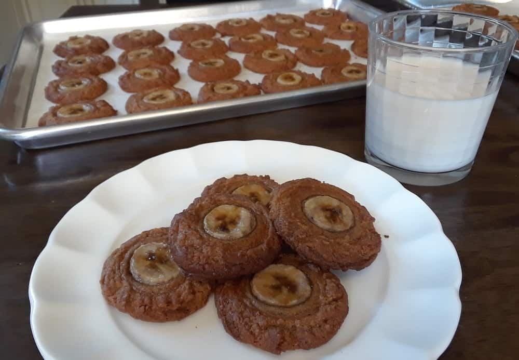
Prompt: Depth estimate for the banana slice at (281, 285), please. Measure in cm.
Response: 33.1 cm

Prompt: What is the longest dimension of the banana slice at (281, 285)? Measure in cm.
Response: 3.2 cm

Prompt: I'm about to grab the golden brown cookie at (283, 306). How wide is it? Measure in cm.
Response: 6.8 cm

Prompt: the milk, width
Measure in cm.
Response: 7.5 cm

